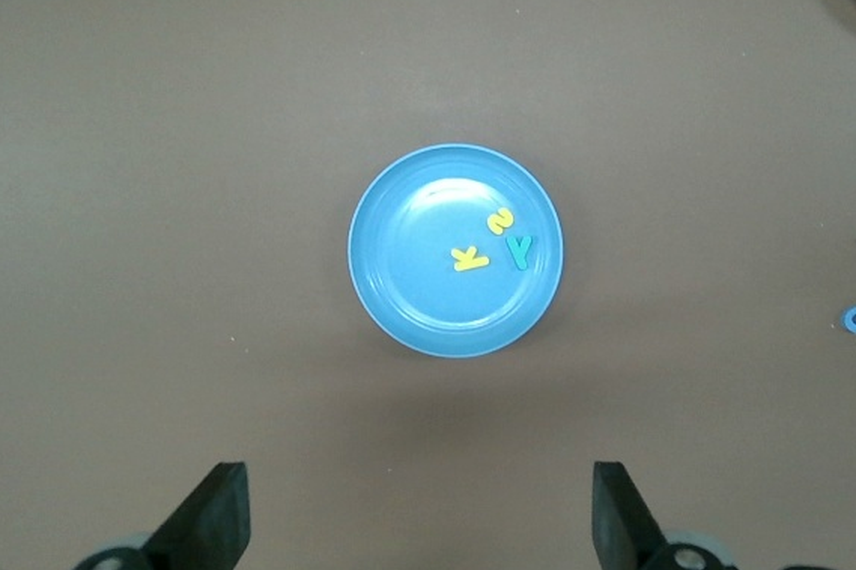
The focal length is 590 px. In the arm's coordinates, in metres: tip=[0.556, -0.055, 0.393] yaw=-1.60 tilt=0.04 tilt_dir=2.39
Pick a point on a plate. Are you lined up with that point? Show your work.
Plate: pixel (458, 250)
Going straight down, the gripper lands at: (459, 271)
Gap right in the image ≈ -0.002 m
Gap up in the image ≈ 0.020 m
Image right, in the arm's axes = (cos(yaw), sin(yaw)) = (cos(-1.60), sin(-1.60)) = (-0.029, -1.000)
Image up, in the arm's axes = (-sin(yaw), cos(yaw)) = (1.000, -0.029)
Move = gap right · image right + gap up · image up = -0.002 · (-0.029, -1.000) + 0.020 · (1.000, -0.029) = (0.020, 0.001) m
Target = tip + move = (0.556, -0.055) + (0.020, 0.001) = (0.576, -0.054) m
Distance to move = √(0.020² + 0.001²) = 0.02002 m
Lined up (within 0.02 m)? 0.02002 ≥ 0.02, so no
